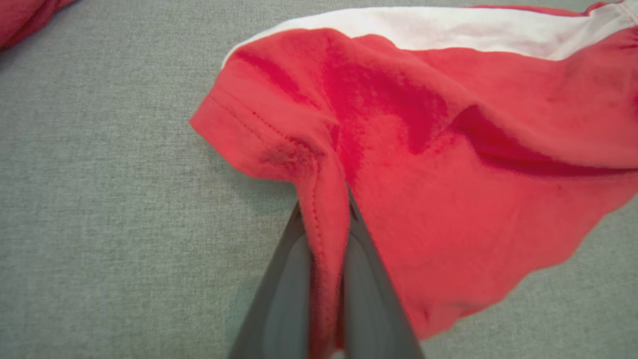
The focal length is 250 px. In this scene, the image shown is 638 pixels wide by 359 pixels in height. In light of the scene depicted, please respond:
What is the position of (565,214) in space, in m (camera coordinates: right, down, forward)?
(0.139, 0.024, 0.131)

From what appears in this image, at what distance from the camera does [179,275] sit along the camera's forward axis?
0.325 ft

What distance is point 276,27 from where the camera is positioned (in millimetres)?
143

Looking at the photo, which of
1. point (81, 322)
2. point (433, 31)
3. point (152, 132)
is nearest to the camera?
point (81, 322)

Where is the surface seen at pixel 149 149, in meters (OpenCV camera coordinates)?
(-0.079, -0.011, 0.113)

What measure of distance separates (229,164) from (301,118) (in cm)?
4.2

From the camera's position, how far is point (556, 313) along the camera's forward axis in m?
0.115

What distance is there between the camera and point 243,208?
0.363 feet

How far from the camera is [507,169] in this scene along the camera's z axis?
0.135m

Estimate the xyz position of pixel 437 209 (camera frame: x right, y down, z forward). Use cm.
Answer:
(6.0, 1.9, 12.1)

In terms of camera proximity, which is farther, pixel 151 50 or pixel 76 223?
pixel 151 50

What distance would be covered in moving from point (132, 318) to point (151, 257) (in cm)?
2.4

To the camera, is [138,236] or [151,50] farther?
[151,50]

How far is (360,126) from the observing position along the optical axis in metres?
0.129

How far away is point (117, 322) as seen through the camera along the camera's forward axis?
0.091 meters

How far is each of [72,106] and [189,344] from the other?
125mm

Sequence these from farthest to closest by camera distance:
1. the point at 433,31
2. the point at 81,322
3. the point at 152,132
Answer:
the point at 433,31 > the point at 152,132 > the point at 81,322

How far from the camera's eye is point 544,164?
0.134 metres

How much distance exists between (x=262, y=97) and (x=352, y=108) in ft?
0.155

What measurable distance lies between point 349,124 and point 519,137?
92mm

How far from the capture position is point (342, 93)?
130mm

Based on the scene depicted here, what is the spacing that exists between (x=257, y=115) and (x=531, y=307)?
159 millimetres

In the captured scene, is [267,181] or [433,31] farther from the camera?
[433,31]
